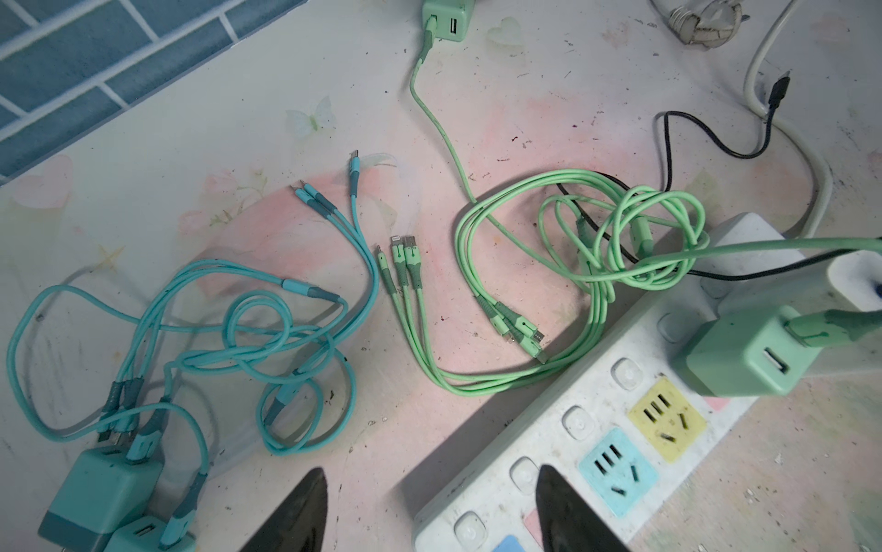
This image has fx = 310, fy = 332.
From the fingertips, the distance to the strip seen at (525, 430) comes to eleven centimetres.
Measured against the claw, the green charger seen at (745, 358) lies right.
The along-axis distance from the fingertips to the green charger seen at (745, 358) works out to six centimetres.
